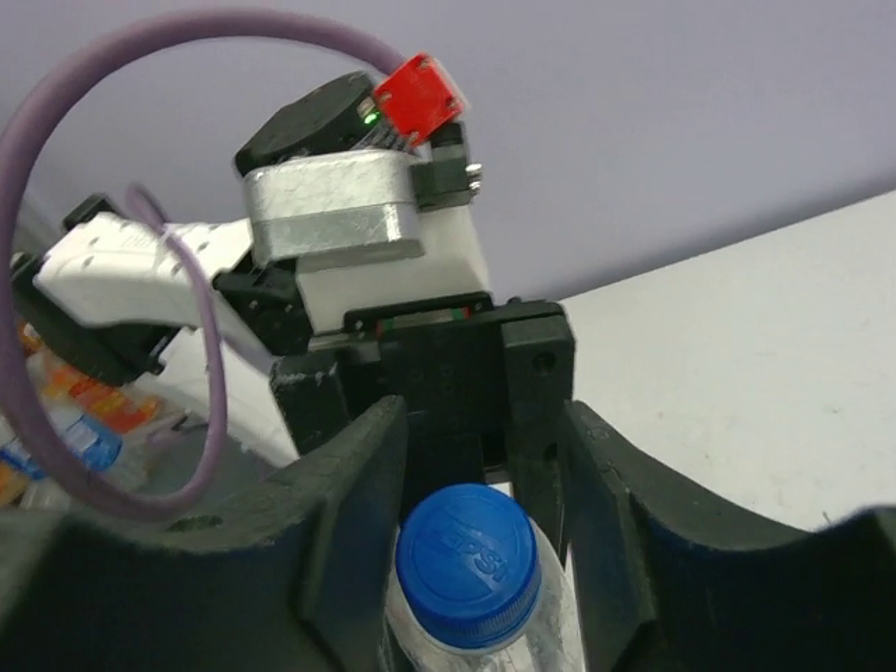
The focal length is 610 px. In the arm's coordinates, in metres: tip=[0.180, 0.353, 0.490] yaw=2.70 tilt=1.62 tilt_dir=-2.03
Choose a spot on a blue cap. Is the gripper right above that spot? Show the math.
Blue cap: at (465, 556)
Spot straight below the gripper: (539, 532)
Error right in the image ≈ -0.002 m
Error up in the image ≈ -0.038 m
Image right, in the arm's axes = (cos(yaw), sin(yaw)) = (cos(2.70), sin(2.70)) = (-0.904, 0.427)
Image up, in the arm's axes = (-sin(yaw), cos(yaw)) = (-0.427, -0.904)
Move = error right × image right + error up × image up = -0.002 × (-0.904, 0.427) + (-0.038) × (-0.427, -0.904) = (0.018, 0.033) m
Goal = tip + move = (0.180, 0.353) + (0.018, 0.033) = (0.198, 0.386) m
Length of the move = √(0.018² + 0.033²) = 0.038 m
Lined up (within 0.02 m)? 0.038 ≥ 0.02, so no
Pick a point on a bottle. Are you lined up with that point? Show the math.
Bottle: at (482, 615)
Spot straight below the gripper: (539, 532)
Error right in the image ≈ 0.001 m
Error up in the image ≈ -0.049 m
Image right, in the arm's axes = (cos(yaw), sin(yaw)) = (cos(2.70), sin(2.70)) = (-0.904, 0.427)
Image up, in the arm's axes = (-sin(yaw), cos(yaw)) = (-0.427, -0.904)
Move = error right × image right + error up × image up = 0.001 × (-0.904, 0.427) + (-0.049) × (-0.427, -0.904) = (0.020, 0.045) m
Goal = tip + move = (0.180, 0.353) + (0.020, 0.045) = (0.200, 0.398) m
Length of the move = √(0.020² + 0.045²) = 0.049 m
Lined up (within 0.02 m)? 0.049 ≥ 0.02, so no
